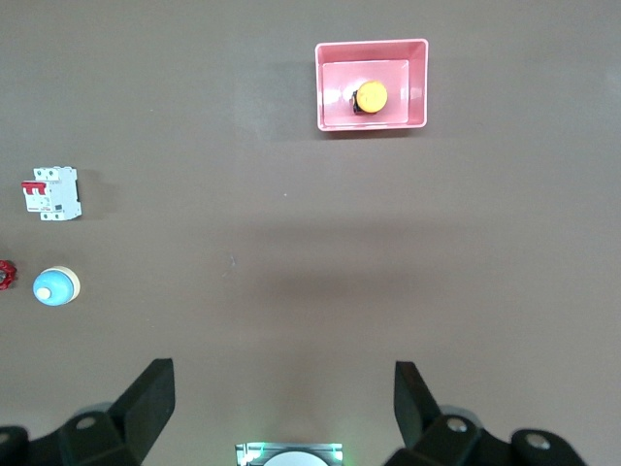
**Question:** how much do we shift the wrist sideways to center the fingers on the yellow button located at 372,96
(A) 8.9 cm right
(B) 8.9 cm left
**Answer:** A

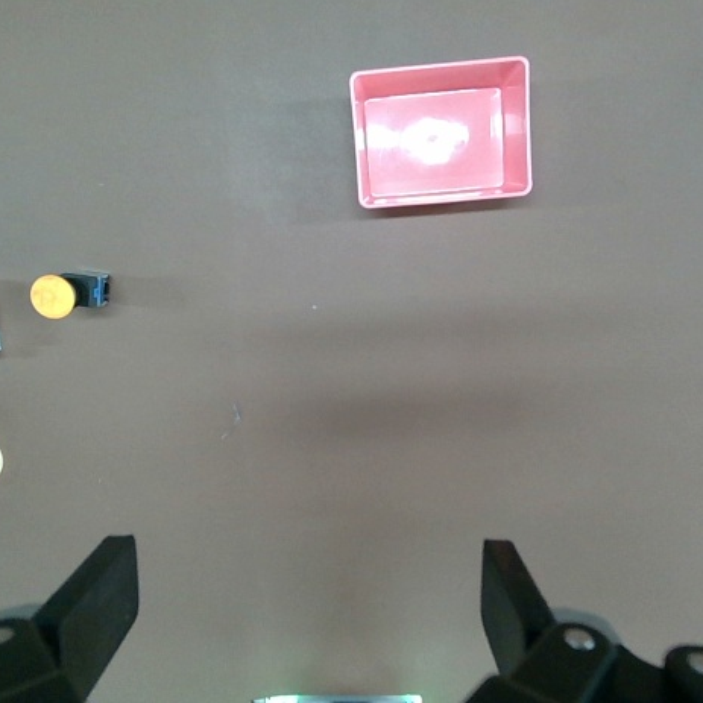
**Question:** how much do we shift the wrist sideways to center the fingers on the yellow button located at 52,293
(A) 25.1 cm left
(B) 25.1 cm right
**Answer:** A

